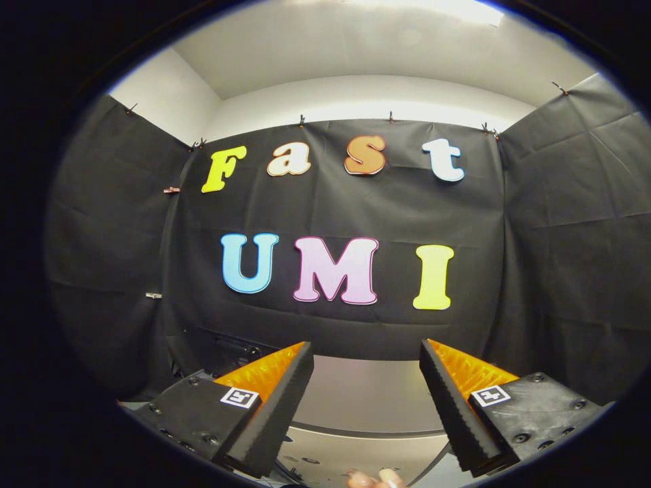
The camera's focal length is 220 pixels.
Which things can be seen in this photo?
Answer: Colorful cut-out letters, black cloth hung with clips, pale walls, a ceiling, and two orange-and-black gripper jaws with square markers.
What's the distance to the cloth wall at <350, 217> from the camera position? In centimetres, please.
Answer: 94.8
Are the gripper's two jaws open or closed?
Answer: Open
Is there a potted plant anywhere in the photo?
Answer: No, there isn't
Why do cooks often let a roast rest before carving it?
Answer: Resting helps the meat hold on to its juices when it is cut.
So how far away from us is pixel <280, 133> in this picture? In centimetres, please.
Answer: 115.4
